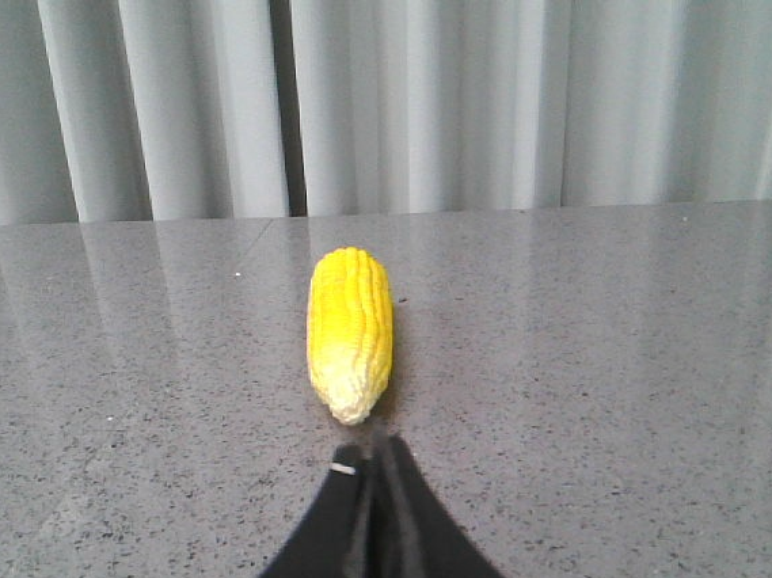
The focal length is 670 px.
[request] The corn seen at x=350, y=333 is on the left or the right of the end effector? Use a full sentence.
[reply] Aligning the TCP with the corn seen at x=350, y=333 requires a shift to the left.
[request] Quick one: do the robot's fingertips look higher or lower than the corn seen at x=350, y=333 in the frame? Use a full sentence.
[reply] In the frame, the robot's fingertips appear lower than the corn seen at x=350, y=333.
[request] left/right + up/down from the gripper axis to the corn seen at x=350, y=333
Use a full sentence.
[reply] The sideways and vertical offset from the gripper's axis to the corn seen at x=350, y=333 is 1.0 cm to the left and 5.5 cm down.
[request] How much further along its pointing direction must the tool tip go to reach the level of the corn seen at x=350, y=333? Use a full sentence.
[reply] Depth-wise, along the approach, the corn seen at x=350, y=333 lies in front of the fingers by 20.5 cm.
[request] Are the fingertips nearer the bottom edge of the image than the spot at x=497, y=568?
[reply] No.
